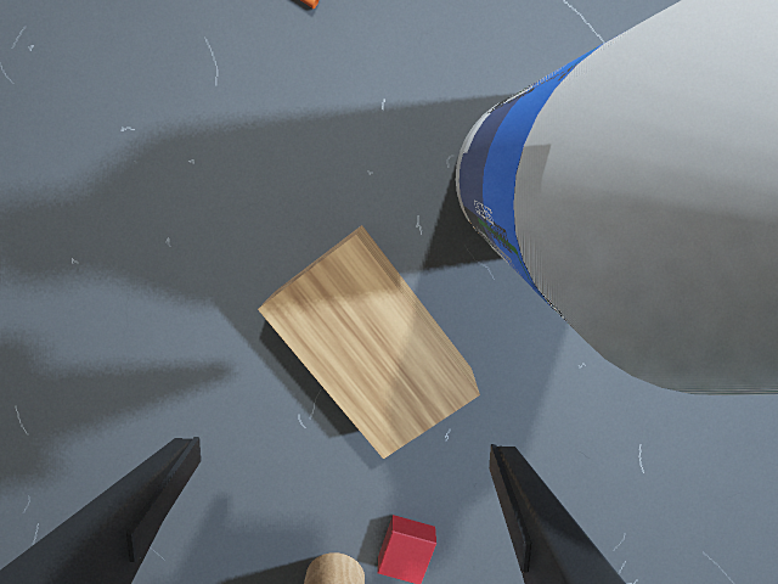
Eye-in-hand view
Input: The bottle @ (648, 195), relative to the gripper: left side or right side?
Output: right
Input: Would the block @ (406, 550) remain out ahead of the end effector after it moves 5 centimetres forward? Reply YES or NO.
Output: YES
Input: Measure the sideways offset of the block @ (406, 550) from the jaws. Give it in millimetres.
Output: 18 millimetres right
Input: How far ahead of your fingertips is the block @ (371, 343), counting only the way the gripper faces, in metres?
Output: 0.076 metres
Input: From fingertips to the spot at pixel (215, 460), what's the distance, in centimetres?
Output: 14.4 centimetres
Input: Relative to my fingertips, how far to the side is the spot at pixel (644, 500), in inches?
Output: 5.1 inches right
